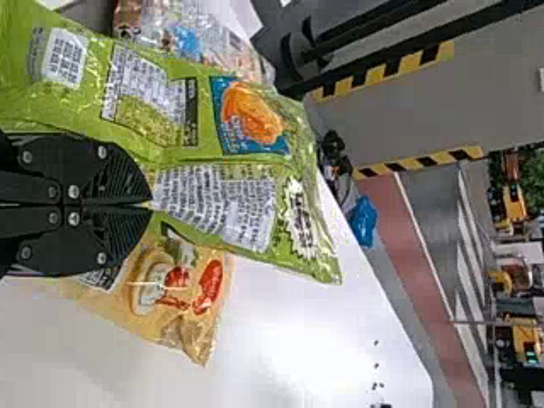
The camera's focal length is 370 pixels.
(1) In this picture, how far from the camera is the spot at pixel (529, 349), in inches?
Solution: The spot at pixel (529, 349) sits about 289.0in away.
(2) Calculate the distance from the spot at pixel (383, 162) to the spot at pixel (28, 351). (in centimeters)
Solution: Close to 232.2cm.
